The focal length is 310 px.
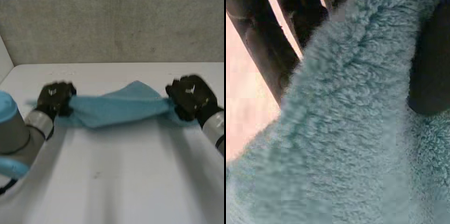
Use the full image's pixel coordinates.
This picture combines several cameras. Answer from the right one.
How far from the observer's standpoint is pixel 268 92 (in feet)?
1.94

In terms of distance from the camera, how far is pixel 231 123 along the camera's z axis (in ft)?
1.91

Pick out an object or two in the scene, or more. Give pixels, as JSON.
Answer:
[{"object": "thick terry", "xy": [368, 198]}]

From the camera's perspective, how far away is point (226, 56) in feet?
1.88

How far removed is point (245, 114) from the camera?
0.59 metres
